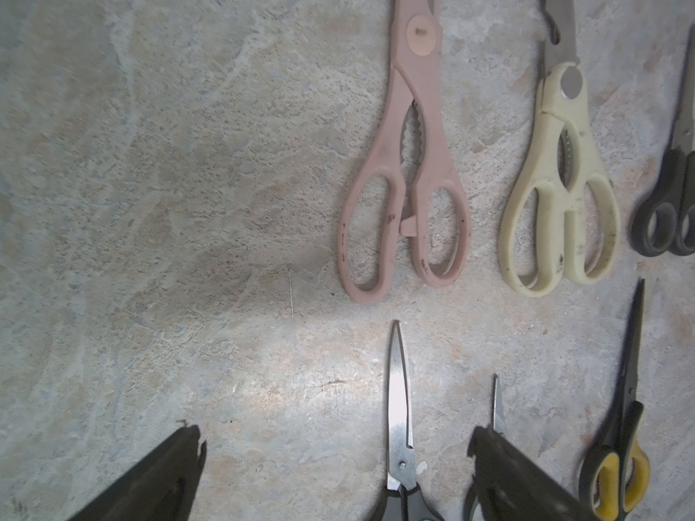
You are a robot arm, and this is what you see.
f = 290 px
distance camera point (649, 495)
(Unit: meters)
0.241 m.
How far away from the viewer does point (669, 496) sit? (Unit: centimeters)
24.9 cm.
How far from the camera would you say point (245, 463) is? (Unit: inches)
5.9 in.
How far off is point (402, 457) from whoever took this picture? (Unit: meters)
0.169 m.
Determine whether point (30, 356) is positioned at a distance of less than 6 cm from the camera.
Nope.
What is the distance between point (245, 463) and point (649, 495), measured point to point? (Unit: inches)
13.0 in.
